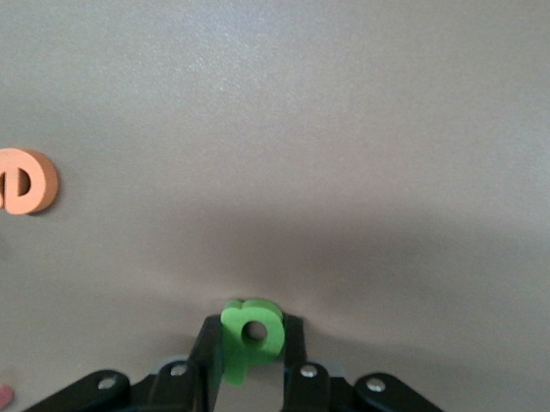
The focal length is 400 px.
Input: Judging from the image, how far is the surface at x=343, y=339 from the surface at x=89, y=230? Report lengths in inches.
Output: 4 inches
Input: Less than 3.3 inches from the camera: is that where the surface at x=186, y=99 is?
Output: No
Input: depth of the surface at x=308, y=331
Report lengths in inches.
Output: 6 inches
